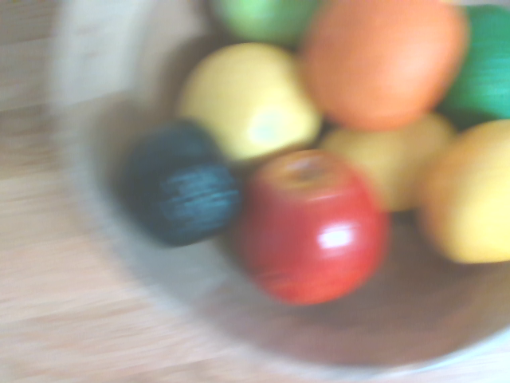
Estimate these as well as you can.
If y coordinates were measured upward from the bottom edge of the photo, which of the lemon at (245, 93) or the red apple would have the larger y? the lemon
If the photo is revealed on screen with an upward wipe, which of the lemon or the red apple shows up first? the red apple
